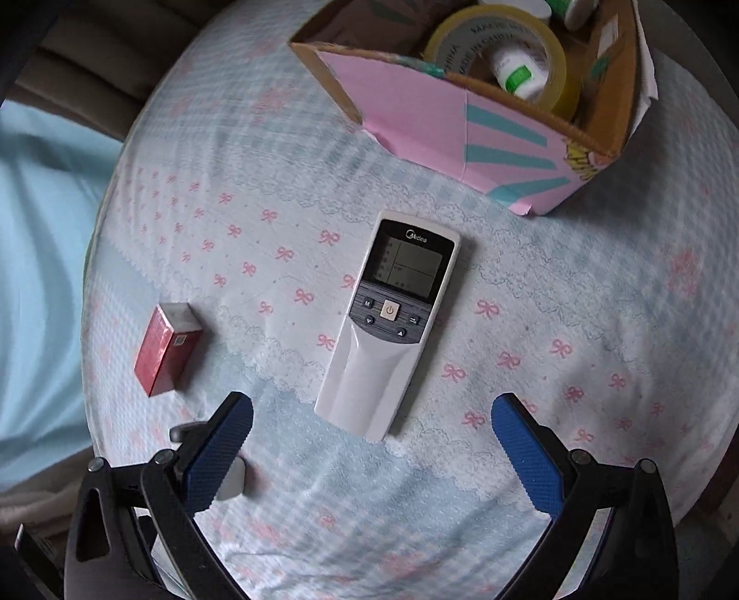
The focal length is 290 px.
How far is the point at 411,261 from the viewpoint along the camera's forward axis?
174 mm

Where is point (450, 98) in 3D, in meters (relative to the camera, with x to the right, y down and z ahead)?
(0.034, -0.094, 0.093)

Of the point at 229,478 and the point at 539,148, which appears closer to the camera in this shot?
the point at 539,148

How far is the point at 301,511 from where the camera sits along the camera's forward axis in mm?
229

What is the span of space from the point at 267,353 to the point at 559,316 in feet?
0.742

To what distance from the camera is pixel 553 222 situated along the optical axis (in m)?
0.159

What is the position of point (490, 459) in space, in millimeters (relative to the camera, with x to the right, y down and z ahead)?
(88, 106, 177)

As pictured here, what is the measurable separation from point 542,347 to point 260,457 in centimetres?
26.3

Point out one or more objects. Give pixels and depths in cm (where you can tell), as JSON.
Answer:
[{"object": "tape roll", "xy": [550, 60]}, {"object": "white remote control", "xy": [390, 323], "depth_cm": 18.0}, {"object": "red box", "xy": [167, 346], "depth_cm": 21.9}, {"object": "pink cardboard box", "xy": [462, 125], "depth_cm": 11.1}]

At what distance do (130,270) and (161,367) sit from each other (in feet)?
0.605

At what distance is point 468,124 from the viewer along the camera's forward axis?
0.107 m

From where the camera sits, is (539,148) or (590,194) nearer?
(539,148)

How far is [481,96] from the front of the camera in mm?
81

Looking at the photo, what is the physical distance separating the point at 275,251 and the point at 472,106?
178mm

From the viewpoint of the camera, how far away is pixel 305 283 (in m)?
0.211

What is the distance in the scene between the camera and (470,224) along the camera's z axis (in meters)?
0.176

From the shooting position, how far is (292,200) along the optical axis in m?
0.210

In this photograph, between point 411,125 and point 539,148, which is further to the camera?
point 411,125
